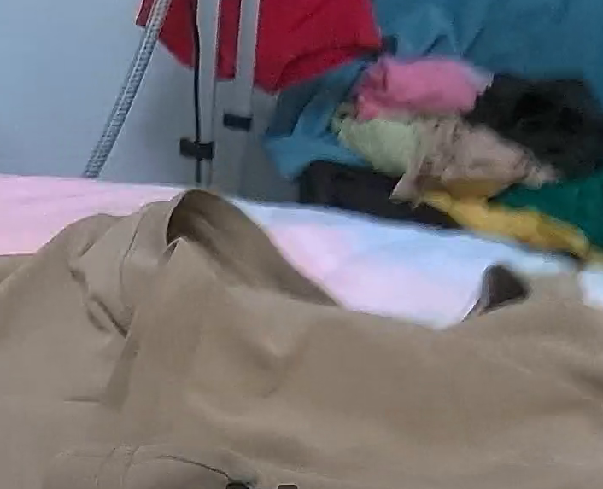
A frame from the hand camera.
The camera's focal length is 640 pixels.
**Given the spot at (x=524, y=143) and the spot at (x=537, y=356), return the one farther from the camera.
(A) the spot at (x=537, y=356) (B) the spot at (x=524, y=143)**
B

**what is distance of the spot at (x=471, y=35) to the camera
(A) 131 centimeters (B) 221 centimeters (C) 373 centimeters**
A

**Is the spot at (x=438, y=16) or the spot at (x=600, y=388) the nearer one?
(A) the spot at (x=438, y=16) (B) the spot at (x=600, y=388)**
B

